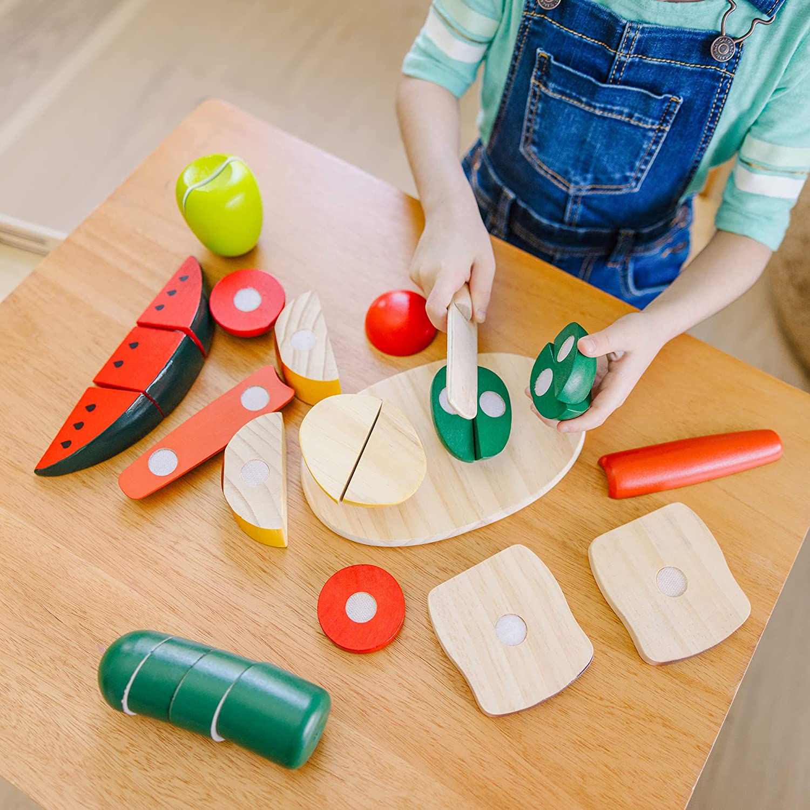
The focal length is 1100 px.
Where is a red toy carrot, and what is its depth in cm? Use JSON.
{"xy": [687, 461], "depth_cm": 74.9}
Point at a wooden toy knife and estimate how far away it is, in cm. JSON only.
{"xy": [461, 356], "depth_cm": 72.4}
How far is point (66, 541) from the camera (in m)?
0.722
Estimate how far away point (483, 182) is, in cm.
97.6
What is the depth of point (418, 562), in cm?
72.5
